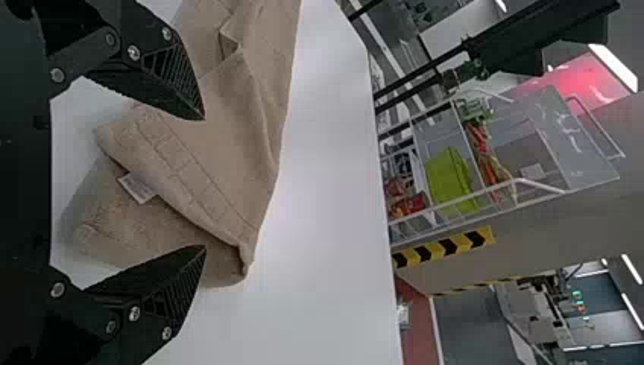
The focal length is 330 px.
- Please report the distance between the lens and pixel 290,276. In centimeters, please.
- It's roughly 40.1 centimeters from the lens.
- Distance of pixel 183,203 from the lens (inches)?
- Depth: 11.7 inches.
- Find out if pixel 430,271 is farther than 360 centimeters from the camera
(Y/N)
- N
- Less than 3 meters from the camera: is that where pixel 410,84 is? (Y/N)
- N
